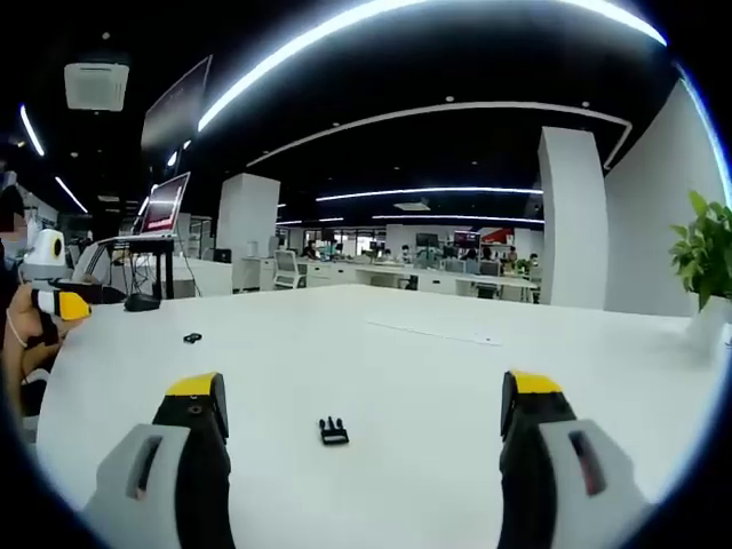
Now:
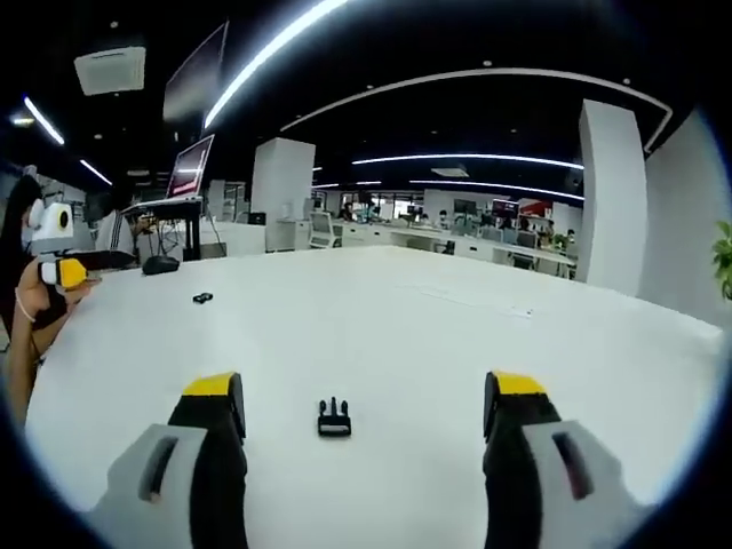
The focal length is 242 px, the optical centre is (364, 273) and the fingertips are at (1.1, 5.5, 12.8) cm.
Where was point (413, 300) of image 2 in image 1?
[383, 335]
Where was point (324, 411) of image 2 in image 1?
[324, 427]
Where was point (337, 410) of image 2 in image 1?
[334, 425]
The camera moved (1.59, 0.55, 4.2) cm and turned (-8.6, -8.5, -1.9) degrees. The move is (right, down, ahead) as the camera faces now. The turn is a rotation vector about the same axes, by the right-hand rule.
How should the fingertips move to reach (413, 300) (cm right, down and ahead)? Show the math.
Same point in image 1: (383, 335)
Lens distortion: small
With the camera's turn undone = (383, 335) rotated by (8.6, 8.5, 1.9) degrees = (417, 300)
Parallax in x = 417 - 413 = 4 px, too small to triangulate
Estimated depth ≈ 37.0 cm
Right of the camera = (x - centre x) * depth / focal length = (413 - 364) * 37.0 / 242 = 7.5 cm
Down from the camera = (y - centre y) * depth / focal length = (300 - 273) * 37.0 / 242 = 4.1 cm
Offset = (right, down, depth) - fingertips = (7.5, 4.1, 37.0) - (1.1, 5.5, 12.8) = (6.4, -1.4, 24.2) cm
Is that point where the fingertips would close? no
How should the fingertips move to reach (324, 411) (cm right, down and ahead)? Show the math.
Same point in image 1: (324, 427)
Lens distortion: too large to triangulate
Estimated depth ≈ 13.6 cm
Right of the camera ≈ -2.6 cm
Down from the camera ≈ 8.8 cm
Offset = (right, down, depth) - fingertips = (-2.6, 8.8, 13.6) - (1.1, 5.5, 12.8) = (-3.7, 3.3, 0.8) cm
Is that point where the fingertips would close? no
